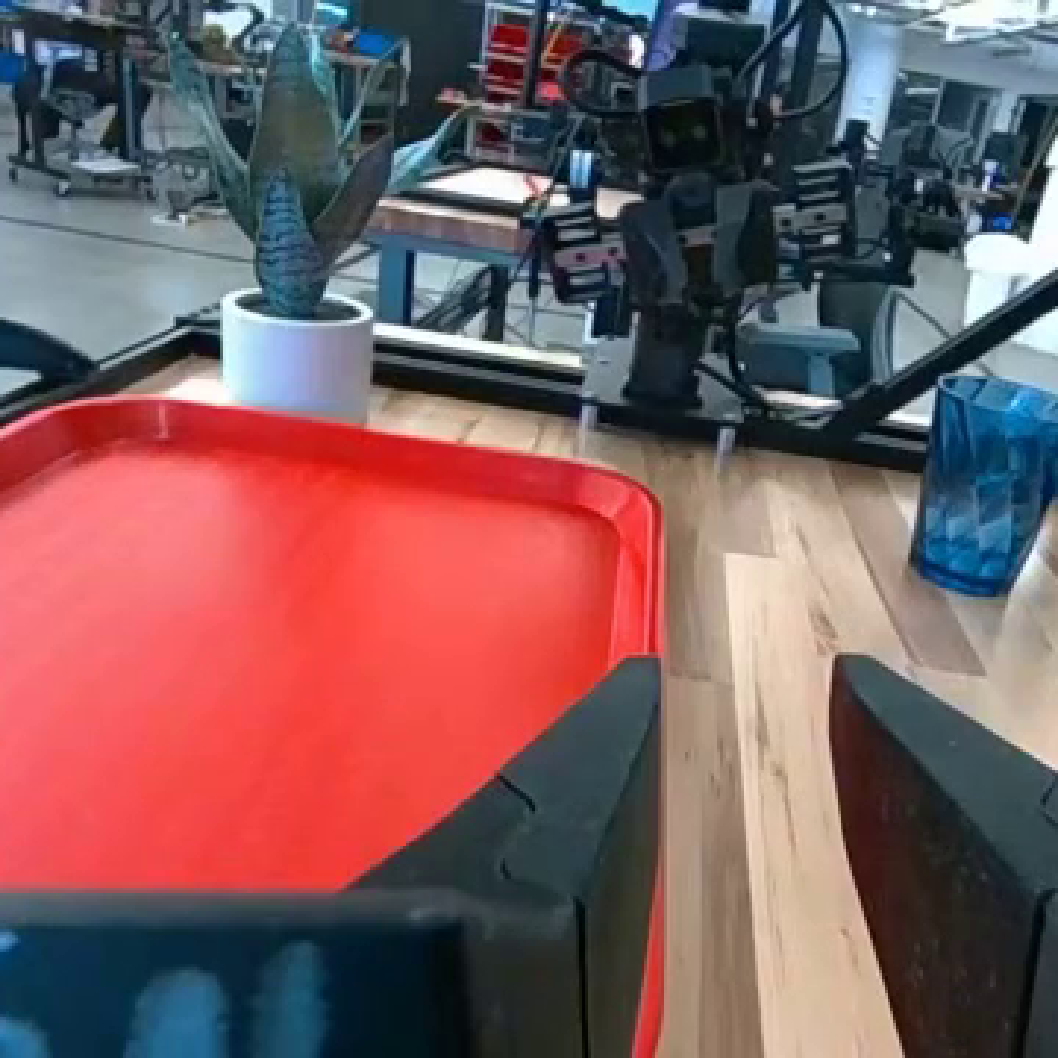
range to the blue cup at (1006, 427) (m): 0.534
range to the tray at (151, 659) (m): 0.372
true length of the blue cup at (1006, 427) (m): 0.126
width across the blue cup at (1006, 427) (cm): 7.1
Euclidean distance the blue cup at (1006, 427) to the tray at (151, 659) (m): 0.439
